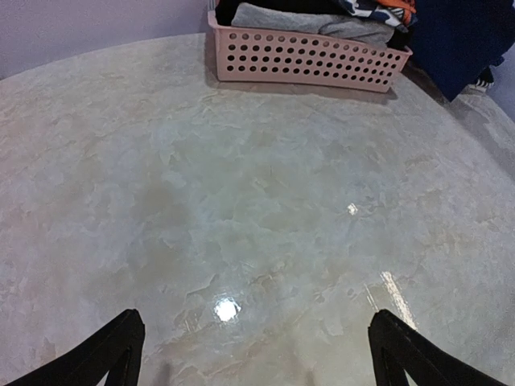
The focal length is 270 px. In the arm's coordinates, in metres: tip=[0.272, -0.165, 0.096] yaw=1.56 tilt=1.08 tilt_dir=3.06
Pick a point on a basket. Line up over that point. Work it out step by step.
Basket: at (251, 54)
Going straight down, the gripper lands at: (238, 346)
Error right in the picture ≈ -0.002 m
Error up in the picture ≈ 0.310 m
Picture right, in the arm's axes = (cos(yaw), sin(yaw)) = (cos(1.56), sin(1.56)) = (0.011, 1.000)
Picture up, in the arm's axes = (-sin(yaw), cos(yaw)) = (-1.000, 0.011)
Move = error right × picture right + error up × picture up = -0.002 × (0.011, 1.000) + 0.310 × (-1.000, 0.011) = (-0.310, 0.001) m
New position = tip + move = (0.272, -0.165) + (-0.310, 0.001) = (-0.038, -0.164) m
Length of the move = √((-0.310)² + 0.001²) = 0.310 m
Lined up to begin with (within 0.02 m)? 0.310 ≥ 0.02, so no
